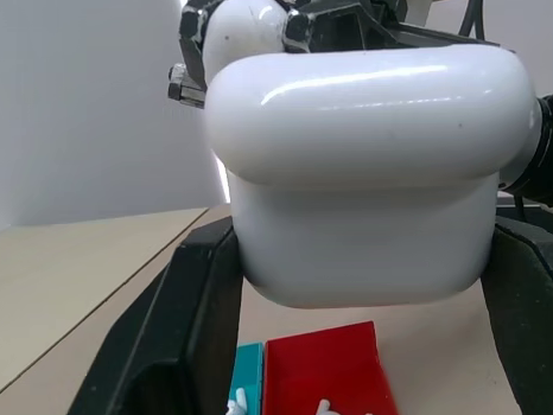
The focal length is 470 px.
am i right that the point at (296,387) is further from camera than the point at (189,238)
(A) No
(B) Yes
B
What's the distance between the point at (99,294) and the point at (281,80)?
(A) 19.4 cm
(B) 73.8 cm
(C) 30.3 cm
(D) 47.3 cm
D
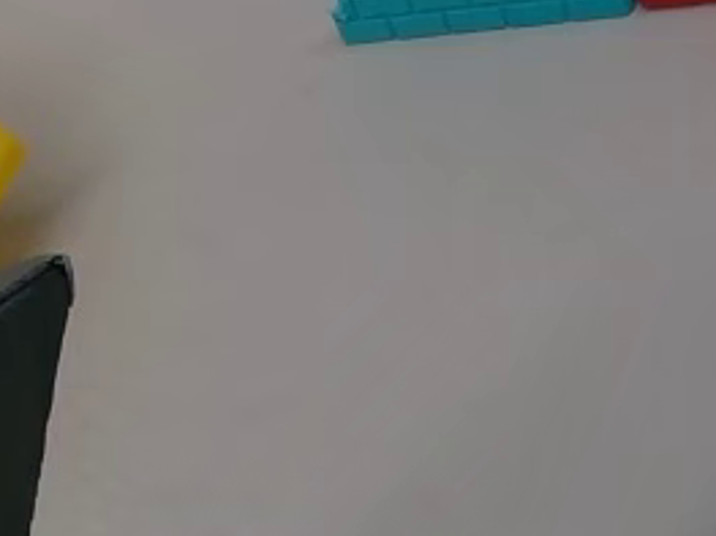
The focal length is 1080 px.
am i right that the point at (434,224) is further from camera than the point at (543,529)
(A) Yes
(B) No
A
What's the distance between the point at (434,224) and the point at (701,129)?
(A) 0.6 cm
(B) 1.3 cm
(C) 2.7 cm
(D) 5.7 cm
D
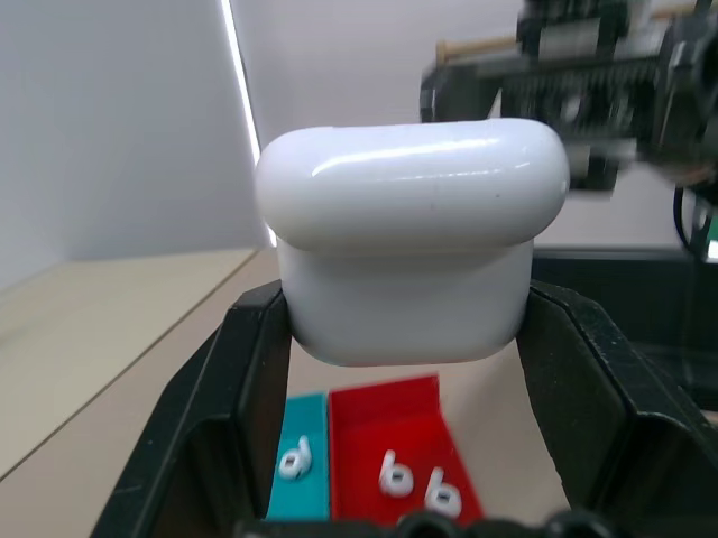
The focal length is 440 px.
am i right that the point at (687,98) is further from camera than the point at (561,323)
(A) Yes
(B) No
A
What's the distance between the point at (665,127) and the point at (421,128)?
(A) 4.7 cm
(B) 10.0 cm
B
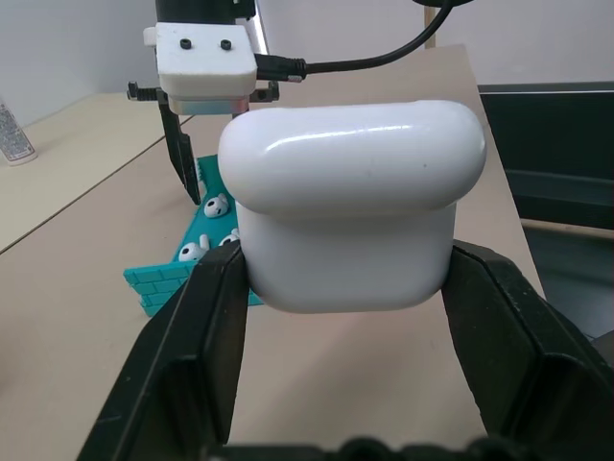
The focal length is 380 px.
am i right that the point at (277,138) is further from camera than the point at (217,237)
(A) No
(B) Yes
A
What's the distance between the point at (231,89) and the point at (169,352)?
(A) 3.6 cm
(B) 7.3 cm
(C) 1.8 cm
(D) 14.9 cm
D
